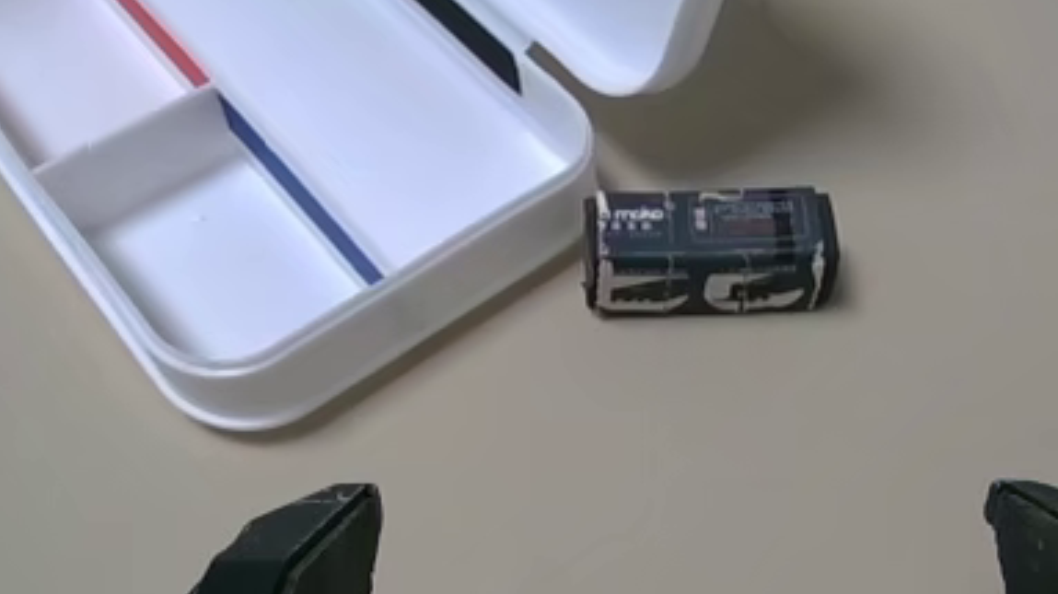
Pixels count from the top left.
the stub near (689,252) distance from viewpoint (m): 0.180
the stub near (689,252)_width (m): 0.021
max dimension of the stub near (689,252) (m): 0.042
